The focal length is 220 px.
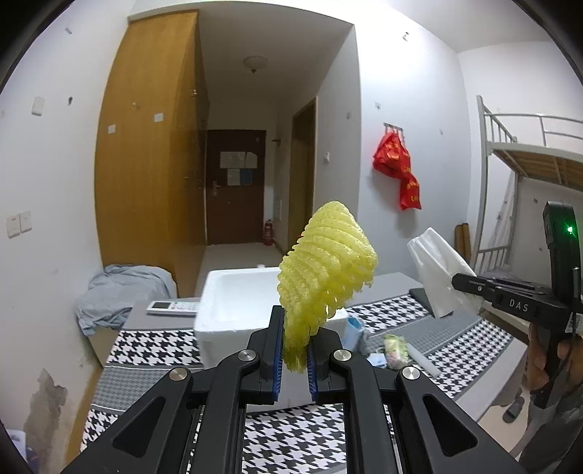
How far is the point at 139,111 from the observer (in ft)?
3.210

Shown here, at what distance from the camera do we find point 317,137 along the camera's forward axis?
2.065m

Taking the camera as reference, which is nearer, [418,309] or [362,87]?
[418,309]

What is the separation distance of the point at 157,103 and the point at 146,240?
0.921 meters

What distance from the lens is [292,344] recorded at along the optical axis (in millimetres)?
89

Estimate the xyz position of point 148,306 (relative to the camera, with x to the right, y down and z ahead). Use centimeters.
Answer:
(-37.9, 13.9, 48.9)

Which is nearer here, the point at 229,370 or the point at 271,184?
the point at 229,370

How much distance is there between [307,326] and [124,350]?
0.473 metres

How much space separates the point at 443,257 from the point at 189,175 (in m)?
2.293

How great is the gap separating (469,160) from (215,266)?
11.415ft

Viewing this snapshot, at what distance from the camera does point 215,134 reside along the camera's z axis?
3350mm

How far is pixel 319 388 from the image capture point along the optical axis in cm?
6.3

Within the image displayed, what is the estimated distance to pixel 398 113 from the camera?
4.592 ft

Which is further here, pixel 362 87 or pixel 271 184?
pixel 271 184

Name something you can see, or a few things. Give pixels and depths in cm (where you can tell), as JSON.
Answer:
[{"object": "small green-yellow packet", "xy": [395, 346], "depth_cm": 36.8}, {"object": "white roll", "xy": [423, 359], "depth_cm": 35.1}, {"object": "remote", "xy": [173, 307], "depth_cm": 50.0}, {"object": "yellow foam net sleeve", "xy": [326, 270]}]

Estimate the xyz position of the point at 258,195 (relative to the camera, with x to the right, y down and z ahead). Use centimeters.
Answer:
(-63.1, -103.9, 391.1)

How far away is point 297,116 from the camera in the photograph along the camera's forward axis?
250.6 centimetres

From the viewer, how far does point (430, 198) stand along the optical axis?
1723 millimetres
